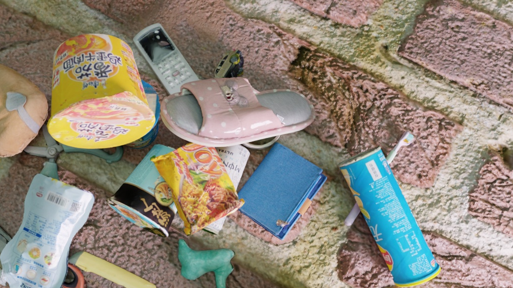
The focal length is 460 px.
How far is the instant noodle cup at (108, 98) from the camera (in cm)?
61.2
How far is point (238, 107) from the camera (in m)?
0.68
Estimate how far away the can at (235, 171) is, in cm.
73.4
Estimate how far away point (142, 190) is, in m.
0.66
